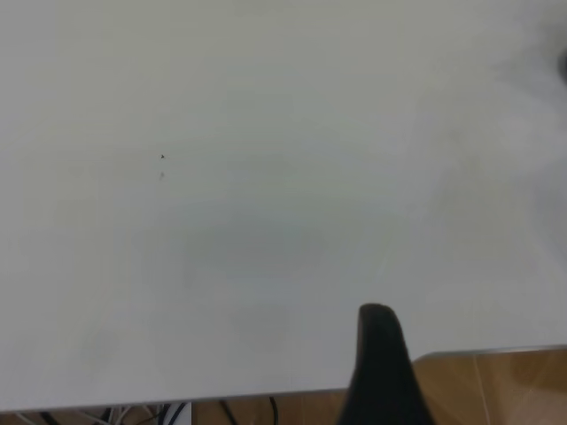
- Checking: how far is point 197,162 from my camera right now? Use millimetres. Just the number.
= 545
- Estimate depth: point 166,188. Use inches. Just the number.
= 21.0
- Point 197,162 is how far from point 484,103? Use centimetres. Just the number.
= 30.9
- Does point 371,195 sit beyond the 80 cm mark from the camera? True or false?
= false
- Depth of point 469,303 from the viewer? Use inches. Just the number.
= 19.2
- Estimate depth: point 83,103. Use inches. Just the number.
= 22.5
